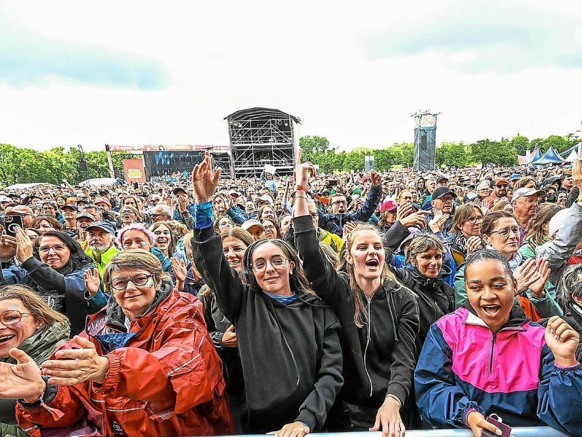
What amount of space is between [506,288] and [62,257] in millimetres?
4090

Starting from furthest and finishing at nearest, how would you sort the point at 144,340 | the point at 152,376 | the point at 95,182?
the point at 95,182
the point at 144,340
the point at 152,376

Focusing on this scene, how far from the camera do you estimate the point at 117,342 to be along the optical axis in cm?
191

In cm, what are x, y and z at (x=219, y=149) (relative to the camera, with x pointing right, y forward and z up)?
(-1262, 5562, 1199)

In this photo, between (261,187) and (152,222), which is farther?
(261,187)

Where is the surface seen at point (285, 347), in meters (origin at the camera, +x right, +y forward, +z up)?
(-0.04, 2.14, -0.85)

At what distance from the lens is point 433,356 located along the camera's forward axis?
208 cm

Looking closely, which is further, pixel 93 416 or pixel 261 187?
pixel 261 187

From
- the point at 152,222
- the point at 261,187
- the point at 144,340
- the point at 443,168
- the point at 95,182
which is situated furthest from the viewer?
the point at 443,168

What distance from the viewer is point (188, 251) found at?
3896 mm

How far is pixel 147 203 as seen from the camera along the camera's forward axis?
1162 cm

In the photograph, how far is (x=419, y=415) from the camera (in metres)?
2.47

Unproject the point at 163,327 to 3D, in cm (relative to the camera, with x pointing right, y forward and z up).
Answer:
(-82, 202, -69)

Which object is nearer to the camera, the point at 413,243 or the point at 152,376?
the point at 152,376

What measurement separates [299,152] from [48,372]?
2.61 metres

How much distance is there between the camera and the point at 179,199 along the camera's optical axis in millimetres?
7694

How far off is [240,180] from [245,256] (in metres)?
34.3

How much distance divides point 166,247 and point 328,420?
3.10 metres

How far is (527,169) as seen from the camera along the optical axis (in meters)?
34.9

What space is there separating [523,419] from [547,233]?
3.12 metres

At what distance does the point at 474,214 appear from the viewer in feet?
14.8

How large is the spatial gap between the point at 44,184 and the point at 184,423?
168 ft

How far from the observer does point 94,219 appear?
563cm
